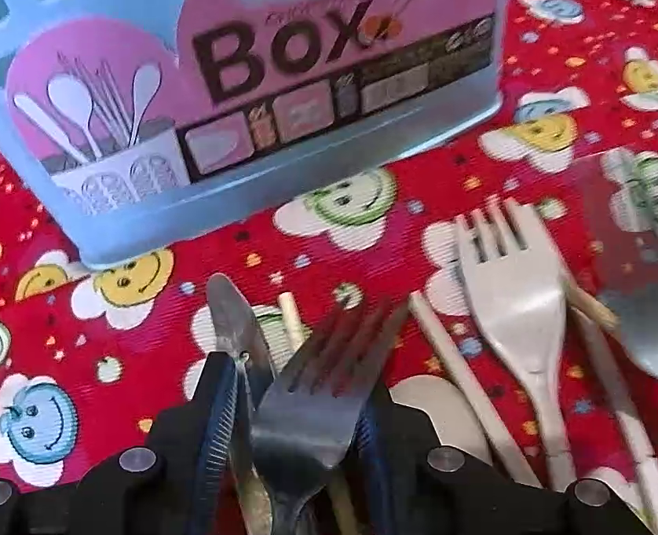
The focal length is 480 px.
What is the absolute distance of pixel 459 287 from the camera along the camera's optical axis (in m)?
0.137

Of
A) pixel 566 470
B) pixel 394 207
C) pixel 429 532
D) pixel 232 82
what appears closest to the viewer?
pixel 429 532

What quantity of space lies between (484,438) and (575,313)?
0.151ft

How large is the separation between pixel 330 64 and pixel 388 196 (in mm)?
44

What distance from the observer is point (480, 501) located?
6.9 centimetres

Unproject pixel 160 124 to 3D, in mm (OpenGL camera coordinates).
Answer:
(-48, 41, -130)

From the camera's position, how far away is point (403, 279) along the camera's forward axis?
0.139 m

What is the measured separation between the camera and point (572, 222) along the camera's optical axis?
14.4 cm

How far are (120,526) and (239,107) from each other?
0.375 ft

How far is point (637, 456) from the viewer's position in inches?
4.02

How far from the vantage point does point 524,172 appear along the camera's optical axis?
15.2 centimetres

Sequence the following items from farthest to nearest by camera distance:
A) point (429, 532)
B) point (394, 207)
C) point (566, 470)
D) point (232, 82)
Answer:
point (394, 207)
point (232, 82)
point (566, 470)
point (429, 532)

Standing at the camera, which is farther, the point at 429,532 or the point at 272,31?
the point at 272,31

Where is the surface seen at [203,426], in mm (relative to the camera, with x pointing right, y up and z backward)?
(-24, -31, -89)

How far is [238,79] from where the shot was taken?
0.127 m

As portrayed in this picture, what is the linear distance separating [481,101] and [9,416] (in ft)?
0.687

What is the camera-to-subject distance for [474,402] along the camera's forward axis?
115 millimetres

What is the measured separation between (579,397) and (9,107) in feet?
0.571

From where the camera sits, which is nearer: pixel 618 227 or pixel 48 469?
pixel 48 469

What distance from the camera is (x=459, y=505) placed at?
0.069 meters

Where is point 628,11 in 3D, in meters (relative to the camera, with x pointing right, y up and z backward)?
(0.190, 0.154, -0.229)

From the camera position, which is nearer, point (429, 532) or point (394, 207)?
point (429, 532)

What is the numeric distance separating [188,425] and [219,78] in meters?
0.090
